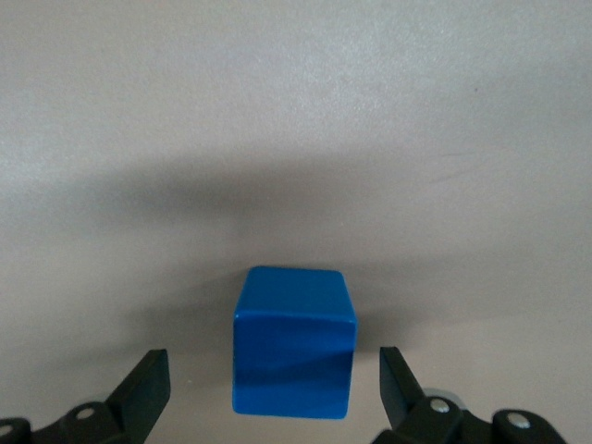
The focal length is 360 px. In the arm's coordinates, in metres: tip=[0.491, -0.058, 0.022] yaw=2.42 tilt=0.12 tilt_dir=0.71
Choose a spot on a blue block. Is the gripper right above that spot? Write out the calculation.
Blue block: pixel (294, 340)
Spot straight below the gripper: (274, 353)
Gap right in the picture ≈ 0.009 m
Gap up in the picture ≈ 0.017 m
Picture right, in the arm's axes = (cos(yaw), sin(yaw)) = (cos(2.42), sin(2.42)) = (-0.751, 0.661)
Picture up, in the arm's axes = (-sin(yaw), cos(yaw)) = (-0.661, -0.751)
Move = gap right * picture right + gap up * picture up = 0.009 * (-0.751, 0.661) + 0.017 * (-0.661, -0.751) = (-0.018, -0.007) m
Target = tip + move = (0.491, -0.058) + (-0.018, -0.007) = (0.473, -0.065) m
Length of the move = sqrt((-0.018)^2 + (-0.007)^2) = 0.019 m
Lined up (within 0.02 m)? 0.019 < 0.02, so yes
